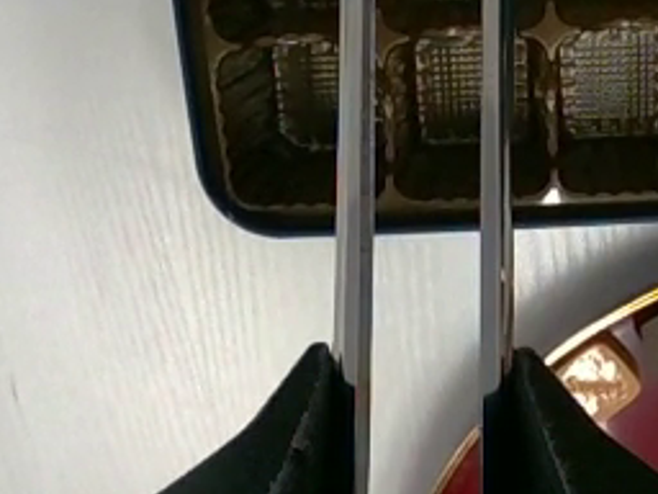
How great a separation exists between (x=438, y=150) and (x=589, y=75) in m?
0.050

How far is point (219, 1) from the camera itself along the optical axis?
26.3 cm

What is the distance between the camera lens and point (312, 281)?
1.086ft

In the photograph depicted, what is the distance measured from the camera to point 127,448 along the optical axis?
0.362 metres

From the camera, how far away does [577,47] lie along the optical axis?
0.947 ft

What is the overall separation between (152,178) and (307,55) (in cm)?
6.6

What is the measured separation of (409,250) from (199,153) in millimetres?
88

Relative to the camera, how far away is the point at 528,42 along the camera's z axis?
25.0 centimetres

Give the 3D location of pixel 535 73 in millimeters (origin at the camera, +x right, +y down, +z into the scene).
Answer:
(53, -45, 255)

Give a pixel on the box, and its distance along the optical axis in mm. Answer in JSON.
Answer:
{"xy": [574, 204], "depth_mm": 255}

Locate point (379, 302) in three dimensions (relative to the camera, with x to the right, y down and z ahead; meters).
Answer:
(0.017, 0.018, 0.329)

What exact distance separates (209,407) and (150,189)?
78mm

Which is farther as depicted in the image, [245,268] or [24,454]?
[24,454]

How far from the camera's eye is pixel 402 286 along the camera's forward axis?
326 millimetres

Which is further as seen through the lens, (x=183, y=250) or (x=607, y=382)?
(x=183, y=250)

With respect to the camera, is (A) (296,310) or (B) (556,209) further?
(A) (296,310)

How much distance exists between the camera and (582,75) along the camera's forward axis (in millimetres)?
291

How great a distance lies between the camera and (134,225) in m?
0.334
